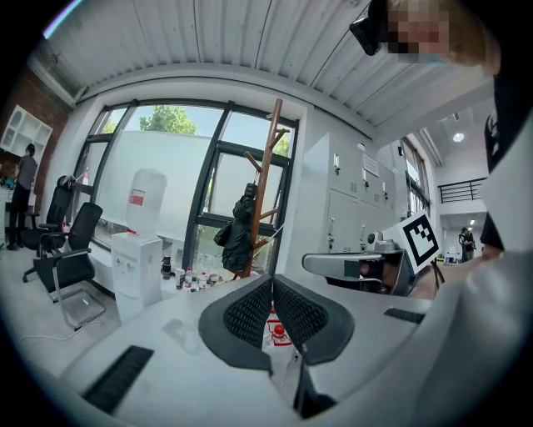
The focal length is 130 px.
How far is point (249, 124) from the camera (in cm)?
144.7
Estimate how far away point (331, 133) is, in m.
0.77
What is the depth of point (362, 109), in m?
1.23
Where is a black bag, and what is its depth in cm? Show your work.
Pixel: (221, 238)
Edges: (217, 245), (229, 221)
Size in pixels = √((229 − 217)² + (245 − 221)²) = 27 px
Actual size ≈ 8.5 cm
Depth = focal length × actual size ÷ size in pixels = 130 × 8.5 ÷ 27 = 40.9 cm
